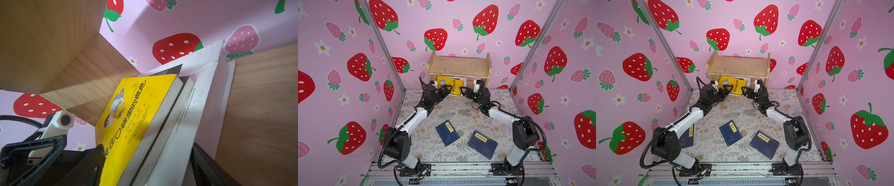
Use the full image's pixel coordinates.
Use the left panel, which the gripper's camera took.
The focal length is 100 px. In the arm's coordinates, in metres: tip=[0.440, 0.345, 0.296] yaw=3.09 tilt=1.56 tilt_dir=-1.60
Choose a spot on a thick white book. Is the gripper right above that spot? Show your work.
Thick white book: at (190, 104)
Spot straight below the gripper: (153, 155)
Error right in the image ≈ 0.052 m
Error up in the image ≈ 0.028 m
Image right, in the arm's axes = (cos(yaw), sin(yaw)) = (cos(3.09), sin(3.09)) = (-0.999, 0.052)
Image up, in the arm's axes = (-sin(yaw), cos(yaw)) = (-0.052, -0.999)
Move = error right × image right + error up × image up = 0.052 × (-0.999, 0.052) + 0.028 × (-0.052, -0.999) = (-0.053, -0.025) m
Goal = tip + move = (0.440, 0.345) + (-0.053, -0.025) = (0.387, 0.320) m
Distance to move = √((-0.053)² + (-0.025)²) = 0.059 m
Lined up (within 0.02 m)? 0.059 ≥ 0.02, so no
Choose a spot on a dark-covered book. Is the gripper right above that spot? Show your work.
Dark-covered book: at (185, 79)
Spot straight below the gripper: (153, 155)
Error right in the image ≈ 0.062 m
Error up in the image ≈ 0.056 m
Image right, in the arm's axes = (cos(yaw), sin(yaw)) = (cos(3.09), sin(3.09)) = (-0.999, 0.052)
Image up, in the arm's axes = (-sin(yaw), cos(yaw)) = (-0.052, -0.999)
Move = error right × image right + error up × image up = 0.062 × (-0.999, 0.052) + 0.056 × (-0.052, -0.999) = (-0.065, -0.053) m
Goal = tip + move = (0.440, 0.345) + (-0.065, -0.053) = (0.375, 0.292) m
Distance to move = √((-0.065)² + (-0.053)²) = 0.084 m
Lined up (within 0.02 m)? 0.084 ≥ 0.02, so no
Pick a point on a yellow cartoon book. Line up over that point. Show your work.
Yellow cartoon book: at (129, 112)
Spot straight below the gripper: (153, 155)
Error right in the image ≈ -0.031 m
Error up in the image ≈ 0.071 m
Image right, in the arm's axes = (cos(yaw), sin(yaw)) = (cos(3.09), sin(3.09)) = (-0.999, 0.052)
Image up, in the arm's axes = (-sin(yaw), cos(yaw)) = (-0.052, -0.999)
Move = error right × image right + error up × image up = -0.031 × (-0.999, 0.052) + 0.071 × (-0.052, -0.999) = (0.027, -0.073) m
Goal = tip + move = (0.440, 0.345) + (0.027, -0.073) = (0.467, 0.272) m
Distance to move = √(0.027² + (-0.073)²) = 0.078 m
Lined up before moving (within 0.02 m)? 0.078 ≥ 0.02, so no
